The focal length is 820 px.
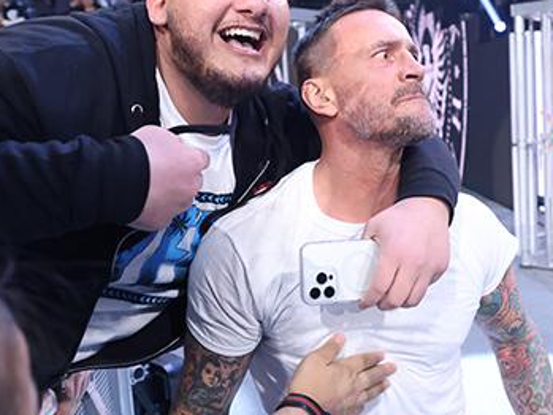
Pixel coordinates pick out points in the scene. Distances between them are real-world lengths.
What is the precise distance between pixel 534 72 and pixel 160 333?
19.9ft

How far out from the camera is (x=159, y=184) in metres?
1.29

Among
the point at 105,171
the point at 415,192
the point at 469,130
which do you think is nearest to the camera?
the point at 105,171

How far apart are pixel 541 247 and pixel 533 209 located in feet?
2.41

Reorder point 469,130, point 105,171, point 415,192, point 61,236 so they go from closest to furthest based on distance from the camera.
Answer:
point 105,171 < point 61,236 < point 415,192 < point 469,130

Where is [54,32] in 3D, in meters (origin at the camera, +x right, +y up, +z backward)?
(-0.45, 0.36, -1.73)

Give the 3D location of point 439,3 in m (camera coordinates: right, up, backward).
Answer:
(2.80, 3.47, -13.82)

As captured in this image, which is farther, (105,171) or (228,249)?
(228,249)

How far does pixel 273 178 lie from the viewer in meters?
2.06

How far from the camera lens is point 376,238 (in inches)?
64.0

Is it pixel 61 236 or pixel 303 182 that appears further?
pixel 303 182

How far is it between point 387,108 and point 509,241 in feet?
1.47

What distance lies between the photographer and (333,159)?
2037mm

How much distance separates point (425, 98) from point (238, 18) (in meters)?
0.53

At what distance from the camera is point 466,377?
4881 millimetres

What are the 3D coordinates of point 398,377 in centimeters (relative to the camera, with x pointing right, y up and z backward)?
(28, -39, -186)

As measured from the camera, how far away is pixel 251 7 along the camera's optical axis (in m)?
1.90

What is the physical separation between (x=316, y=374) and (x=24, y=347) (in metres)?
0.71

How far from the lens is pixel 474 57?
1055 centimetres

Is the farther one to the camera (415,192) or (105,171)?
(415,192)

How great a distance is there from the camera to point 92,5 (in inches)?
675

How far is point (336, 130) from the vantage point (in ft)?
6.77

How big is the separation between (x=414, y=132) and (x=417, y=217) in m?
0.42
